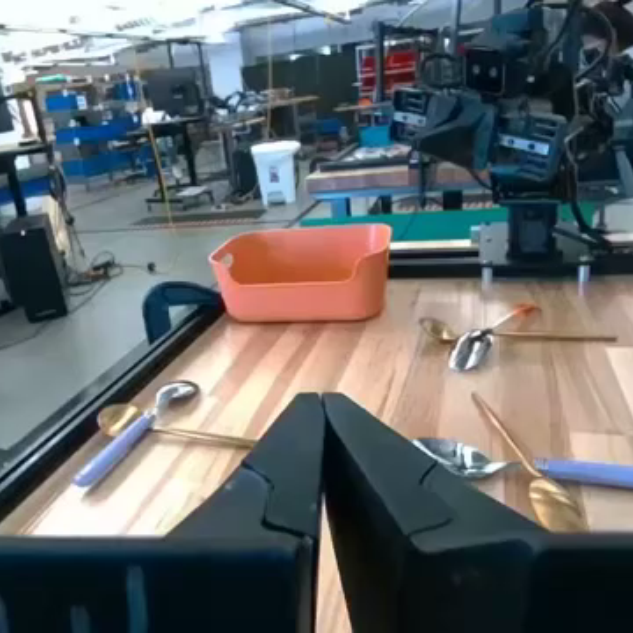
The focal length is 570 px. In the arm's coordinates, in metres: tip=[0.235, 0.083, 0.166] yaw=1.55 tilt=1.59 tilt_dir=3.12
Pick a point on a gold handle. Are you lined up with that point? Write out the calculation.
Gold handle: at (491, 419)
Where the gripper would land, going straight down: below the picture
Error right in the picture ≈ 0.130 m
Error up in the picture ≈ 0.282 m
Picture right, in the arm's axes = (cos(yaw), sin(yaw)) = (cos(1.55), sin(1.55)) = (0.021, 1.000)
Picture up, in the arm's axes = (-sin(yaw), cos(yaw)) = (-1.000, 0.021)
Move = error right × picture right + error up × picture up = 0.130 × (0.021, 1.000) + 0.282 × (-1.000, 0.021) = (-0.279, 0.136) m
Goal = tip + move = (0.235, 0.083) + (-0.279, 0.136) = (-0.044, 0.219) m
Distance to move = √((-0.279)² + 0.136²) = 0.310 m
Lined up (within 0.02 m)? 0.310 ≥ 0.02, so no
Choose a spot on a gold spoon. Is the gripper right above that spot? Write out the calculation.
Gold spoon: at (558, 512)
Where the gripper would land, going straight down: below the picture
Error right in the picture ≈ 0.132 m
Error up in the picture ≈ 0.177 m
Picture right, in the arm's axes = (cos(yaw), sin(yaw)) = (cos(1.55), sin(1.55)) = (0.021, 1.000)
Picture up, in the arm's axes = (-sin(yaw), cos(yaw)) = (-1.000, 0.021)
Move = error right × picture right + error up × picture up = 0.132 × (0.021, 1.000) + 0.177 × (-1.000, 0.021) = (-0.174, 0.136) m
Goal = tip + move = (0.235, 0.083) + (-0.174, 0.136) = (0.061, 0.219) m
Distance to move = √((-0.174)² + 0.136²) = 0.221 m
Lined up (within 0.02 m)? 0.221 ≥ 0.02, so no
